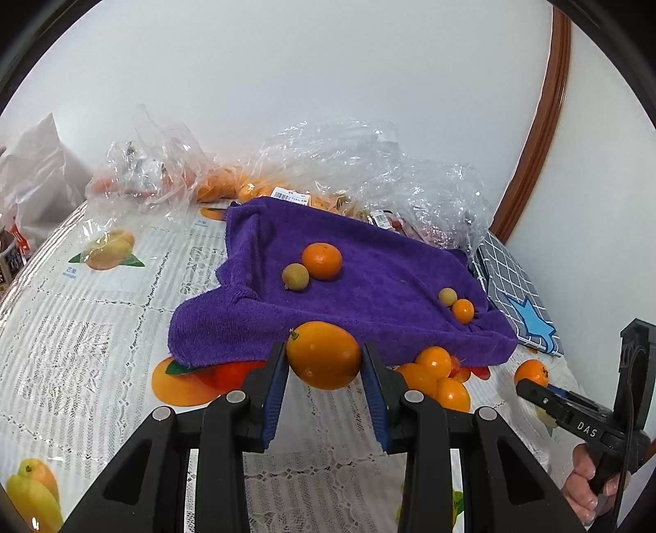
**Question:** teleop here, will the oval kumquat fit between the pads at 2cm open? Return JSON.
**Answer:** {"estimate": false}

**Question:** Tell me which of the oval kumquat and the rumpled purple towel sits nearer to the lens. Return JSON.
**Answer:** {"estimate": "oval kumquat"}

